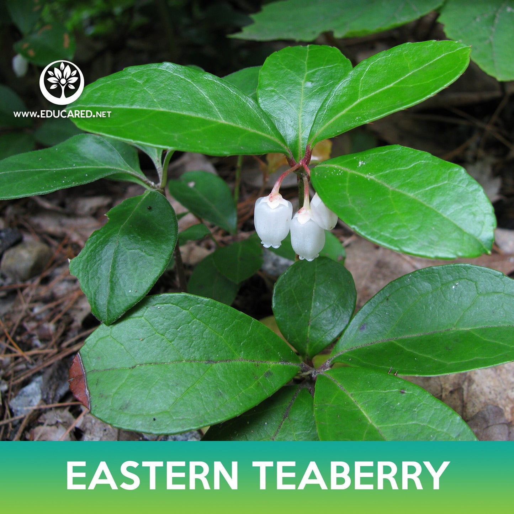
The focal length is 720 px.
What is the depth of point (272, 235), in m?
0.116
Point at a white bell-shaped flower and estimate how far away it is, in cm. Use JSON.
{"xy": [272, 219], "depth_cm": 11.5}
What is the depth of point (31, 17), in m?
0.204
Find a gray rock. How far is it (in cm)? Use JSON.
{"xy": [27, 398], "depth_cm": 15.1}
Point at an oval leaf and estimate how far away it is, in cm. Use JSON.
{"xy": [182, 364], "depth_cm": 11.6}
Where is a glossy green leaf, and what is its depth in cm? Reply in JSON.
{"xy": [179, 112], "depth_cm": 10.7}
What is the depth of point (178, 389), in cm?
11.3
